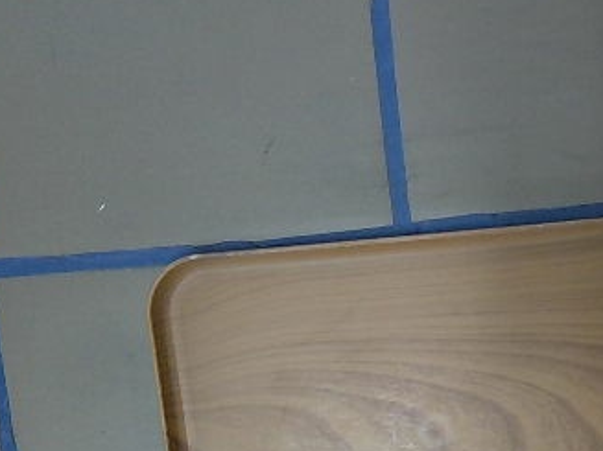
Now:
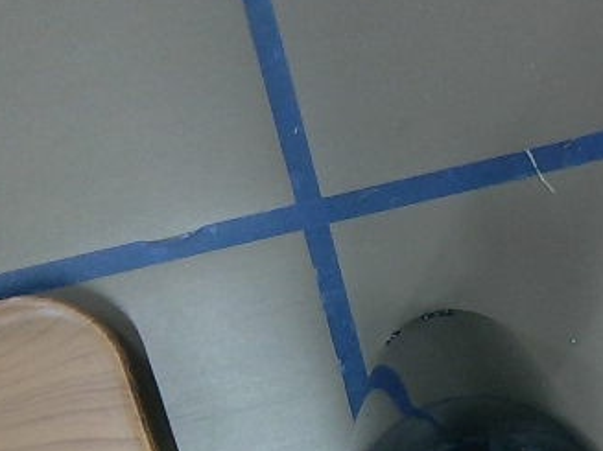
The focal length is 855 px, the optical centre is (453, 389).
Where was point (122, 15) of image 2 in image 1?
out of view
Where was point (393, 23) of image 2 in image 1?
out of view
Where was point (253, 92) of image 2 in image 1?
out of view
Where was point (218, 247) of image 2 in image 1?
out of view
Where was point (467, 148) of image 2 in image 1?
out of view
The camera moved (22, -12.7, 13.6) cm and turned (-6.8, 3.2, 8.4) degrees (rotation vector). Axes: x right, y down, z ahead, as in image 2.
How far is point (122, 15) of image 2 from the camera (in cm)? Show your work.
In image 1: out of view, so can't triangulate
Depth by eye ≈ 30.5 cm
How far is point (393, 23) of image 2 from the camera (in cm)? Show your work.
In image 1: out of view, so can't triangulate
Depth by eye ≈ 31.1 cm
